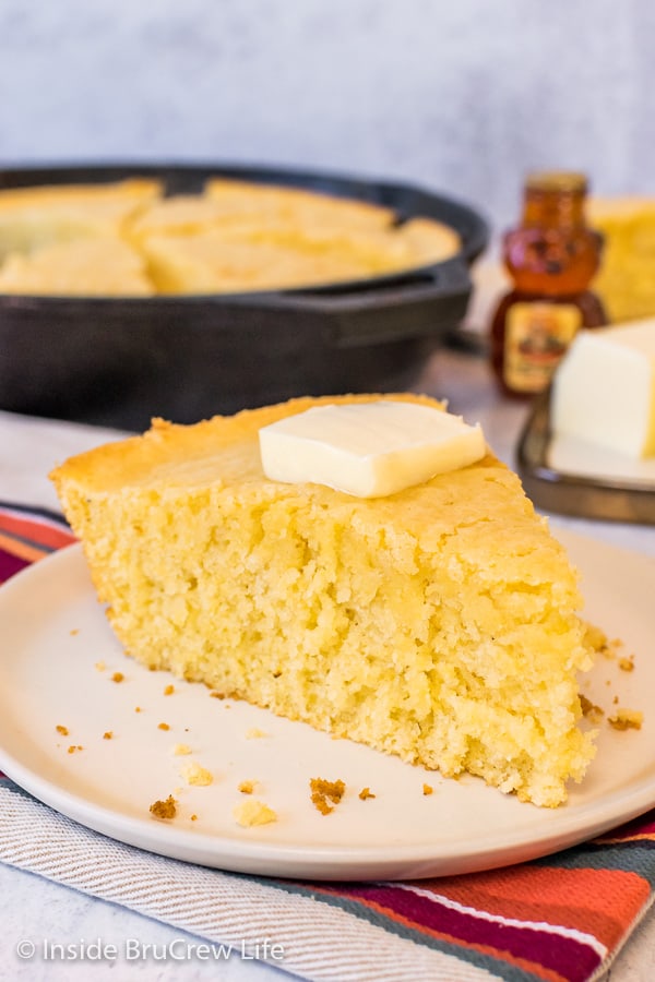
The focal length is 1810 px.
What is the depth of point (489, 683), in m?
0.429
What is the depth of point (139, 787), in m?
0.417
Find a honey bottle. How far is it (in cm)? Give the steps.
Pixel: (545, 283)
Edges: (523, 396), (567, 171)
Apparent size = √((567 − 523)² + (396 − 171)²) = 229 px
True size ≈ 8.9 cm
Distance = focal length × true size ÷ apparent size = 1810 × 8.9 ÷ 229 = 70.3 cm
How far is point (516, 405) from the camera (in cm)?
73.0
